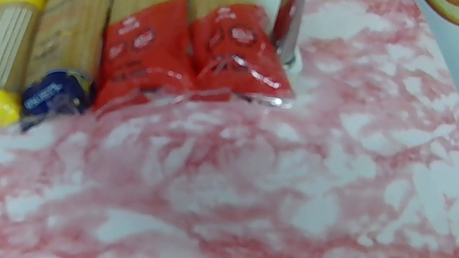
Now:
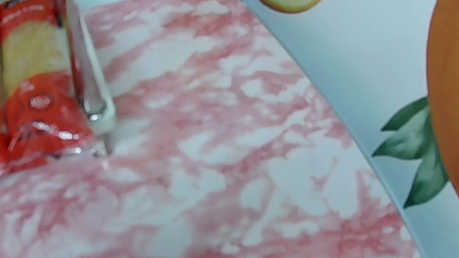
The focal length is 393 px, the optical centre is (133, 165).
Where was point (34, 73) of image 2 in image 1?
[234, 0]
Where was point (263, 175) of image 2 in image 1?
[408, 177]
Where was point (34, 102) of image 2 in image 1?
[235, 33]
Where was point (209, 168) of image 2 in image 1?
[365, 152]
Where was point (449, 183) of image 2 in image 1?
out of view
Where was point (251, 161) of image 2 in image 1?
[400, 159]
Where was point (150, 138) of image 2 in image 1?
[315, 101]
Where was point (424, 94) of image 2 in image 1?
out of view
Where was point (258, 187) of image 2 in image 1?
[401, 187]
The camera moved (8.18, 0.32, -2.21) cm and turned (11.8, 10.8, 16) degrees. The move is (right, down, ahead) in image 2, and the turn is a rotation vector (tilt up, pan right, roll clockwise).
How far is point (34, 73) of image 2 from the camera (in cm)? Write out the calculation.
Same point in image 1: (234, 0)
Lens distortion: too large to triangulate
Depth by eye: about 33.2 cm
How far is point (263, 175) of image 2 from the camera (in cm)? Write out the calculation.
Same point in image 1: (408, 177)
Lens distortion: too large to triangulate
Depth by eye: about 37.7 cm
